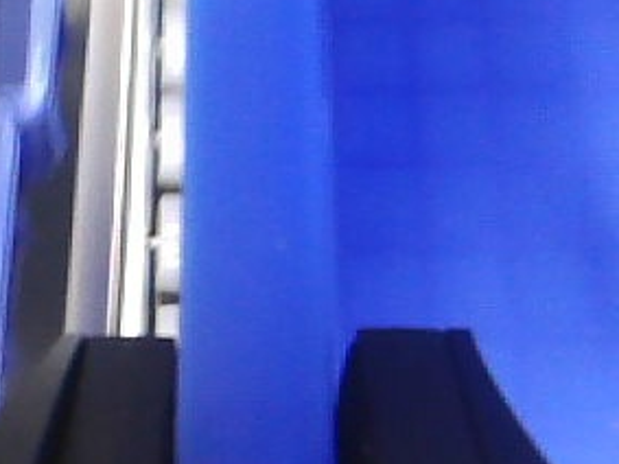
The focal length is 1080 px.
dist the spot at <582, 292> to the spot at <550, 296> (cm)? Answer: 0.8 cm.
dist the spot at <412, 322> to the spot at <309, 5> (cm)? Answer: 17.0 cm.
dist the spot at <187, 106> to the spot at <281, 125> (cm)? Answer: 0.9 cm.
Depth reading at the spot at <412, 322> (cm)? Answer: 26.9 cm.
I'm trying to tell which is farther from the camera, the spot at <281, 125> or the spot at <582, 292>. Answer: The spot at <582, 292>.
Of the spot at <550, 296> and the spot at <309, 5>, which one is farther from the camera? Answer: The spot at <550, 296>.
